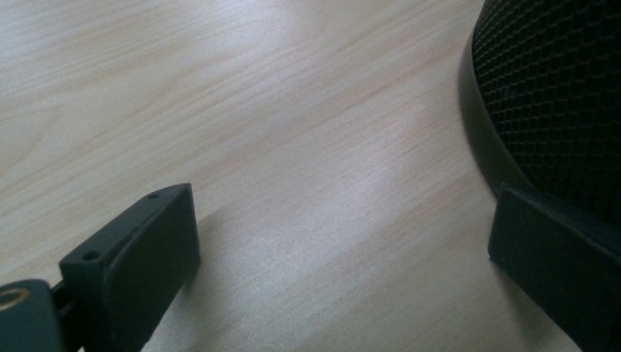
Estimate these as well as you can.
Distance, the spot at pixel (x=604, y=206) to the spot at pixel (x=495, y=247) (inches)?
Approx. 1.1 inches.
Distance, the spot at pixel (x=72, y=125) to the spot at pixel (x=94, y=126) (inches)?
Approx. 0.4 inches.
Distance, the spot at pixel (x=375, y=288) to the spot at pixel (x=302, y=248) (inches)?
Approx. 1.0 inches.
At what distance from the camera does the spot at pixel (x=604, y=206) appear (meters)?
Approx. 0.068 meters.
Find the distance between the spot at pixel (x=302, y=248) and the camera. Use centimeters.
Approx. 10.5 centimeters.
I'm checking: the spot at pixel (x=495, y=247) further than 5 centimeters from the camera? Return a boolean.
True
